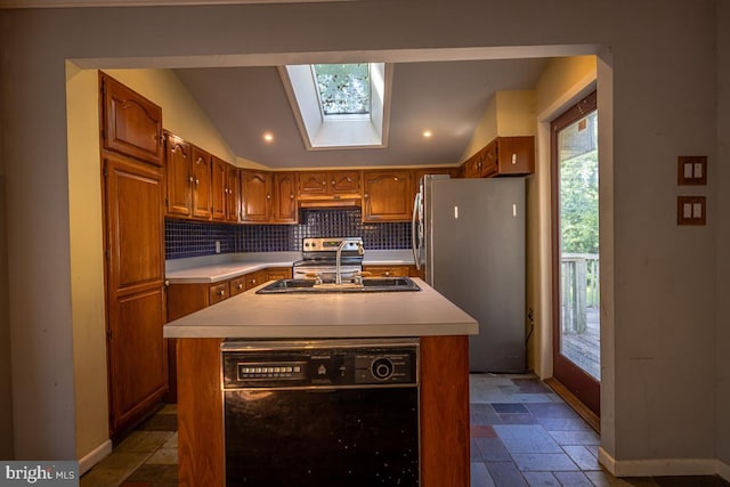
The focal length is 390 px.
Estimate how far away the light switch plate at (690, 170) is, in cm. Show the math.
Edges: (677, 170), (707, 170)
Actual size ≈ 14.2 cm
Size in the image = 707 - 677 = 30 px
Distance = focal length * actual size / size in the image = 390 * 14.2 / 30 = 184.6 cm
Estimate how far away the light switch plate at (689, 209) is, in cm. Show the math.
Edges: (691, 196), (691, 225)
Actual size ≈ 14.1 cm
Size in the image = 225 - 196 = 29 px
Distance = focal length * actual size / size in the image = 390 * 14.1 / 29 = 189.6 cm
